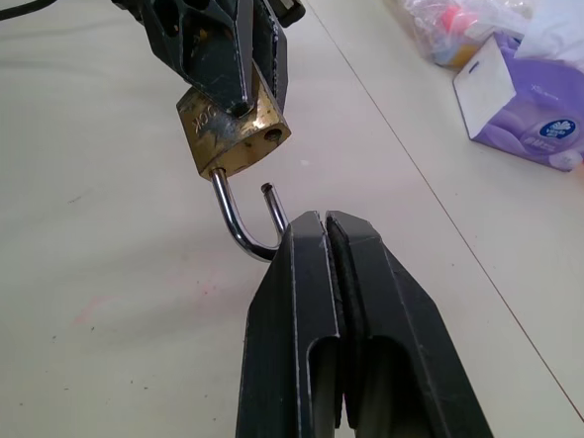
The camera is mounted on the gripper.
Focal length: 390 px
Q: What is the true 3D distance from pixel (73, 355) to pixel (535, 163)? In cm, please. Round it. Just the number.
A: 40
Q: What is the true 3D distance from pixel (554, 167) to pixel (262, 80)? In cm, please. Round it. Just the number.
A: 36
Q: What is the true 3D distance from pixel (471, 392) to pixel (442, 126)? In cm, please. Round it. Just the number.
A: 34
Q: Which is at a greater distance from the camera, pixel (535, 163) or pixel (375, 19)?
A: pixel (375, 19)
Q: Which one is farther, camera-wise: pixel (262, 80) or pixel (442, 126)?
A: pixel (442, 126)
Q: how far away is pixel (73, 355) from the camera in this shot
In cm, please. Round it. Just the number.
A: 17
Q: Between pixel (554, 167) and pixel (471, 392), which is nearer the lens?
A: pixel (471, 392)
